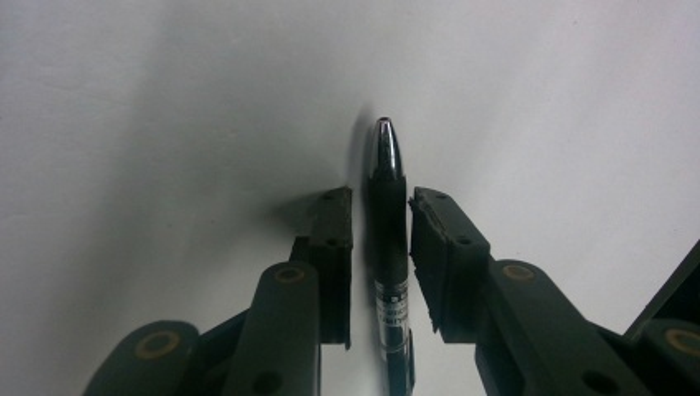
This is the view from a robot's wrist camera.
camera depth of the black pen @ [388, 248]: 9.2 cm
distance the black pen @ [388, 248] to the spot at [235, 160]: 4.4 cm
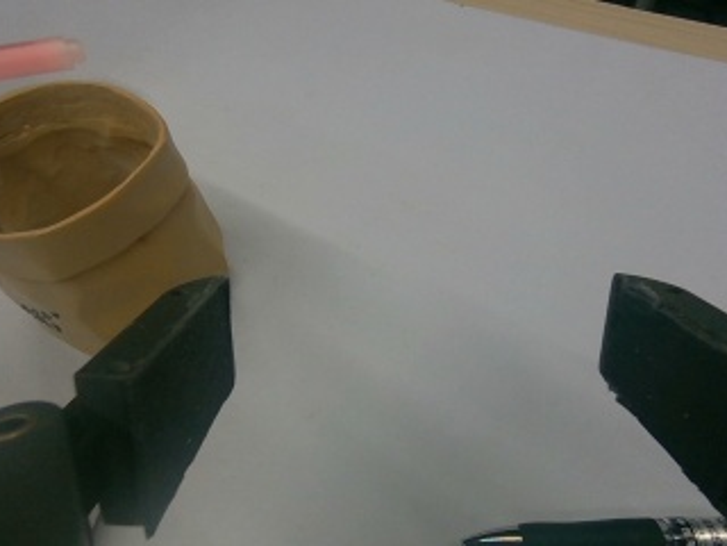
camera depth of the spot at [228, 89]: 30.6 cm
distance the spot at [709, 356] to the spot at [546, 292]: 12.6 cm
